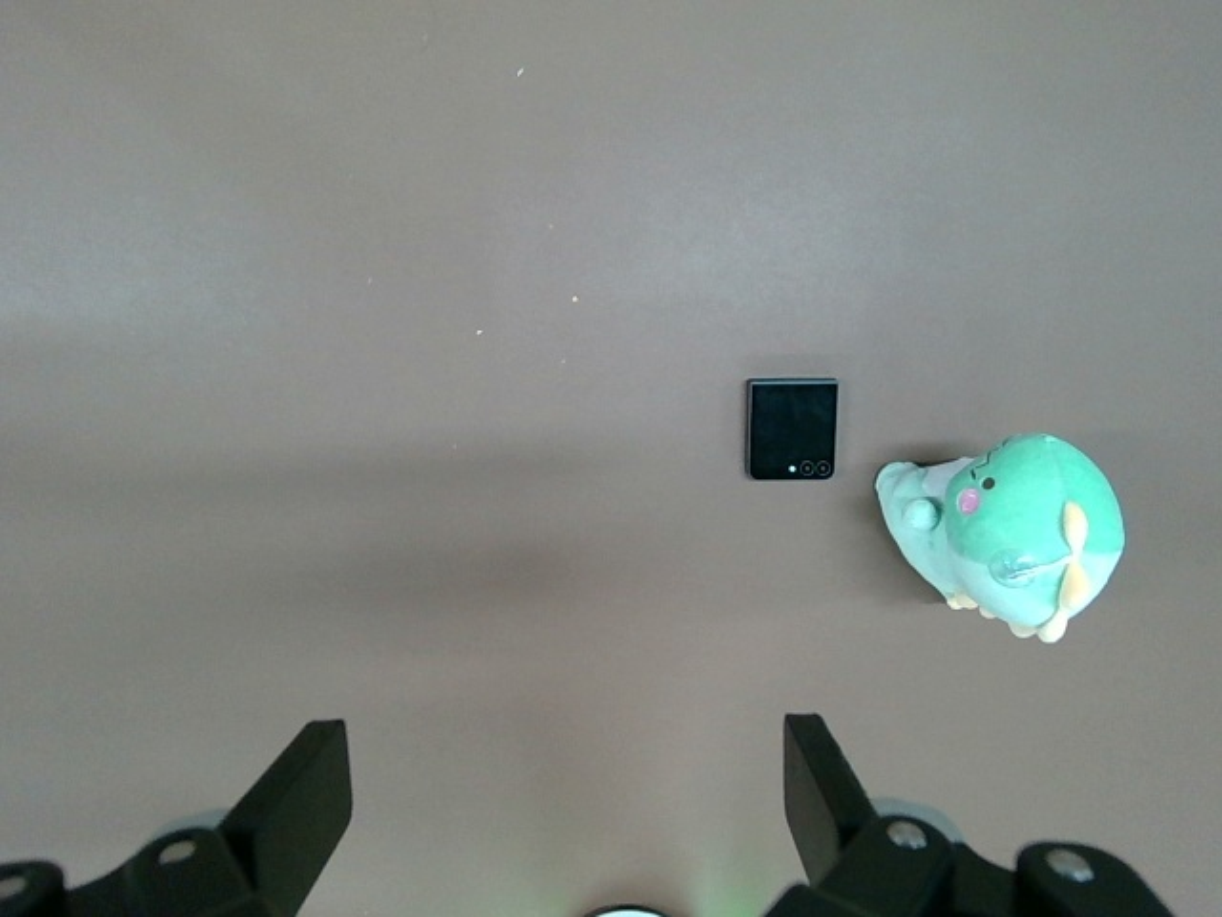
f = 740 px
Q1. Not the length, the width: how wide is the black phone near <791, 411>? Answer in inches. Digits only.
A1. 2.8

